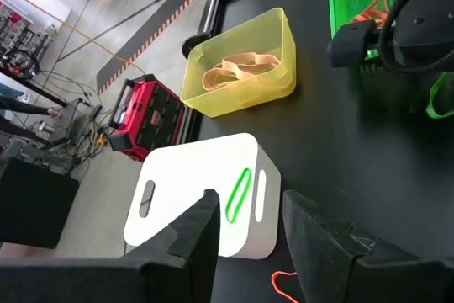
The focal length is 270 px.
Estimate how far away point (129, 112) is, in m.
1.655
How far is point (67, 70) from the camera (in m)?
4.102
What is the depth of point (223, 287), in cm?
34.3
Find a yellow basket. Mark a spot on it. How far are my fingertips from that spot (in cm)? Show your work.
Where the fingertips would meet: pixel (253, 201), depth ≈ 11.0 cm
Yellow basket: pixel (261, 36), depth ≈ 45.2 cm
Forward = object depth − fingertip depth = 45.2 − 11.0 = 34.2 cm
Right of the fingertips ≈ 4.7 cm
Down from the fingertips ≈ -21.4 cm
Distance = √(forward² + right² + down²) = √(34.2² + 4.7² + (-21.4)²) = 40.6 cm
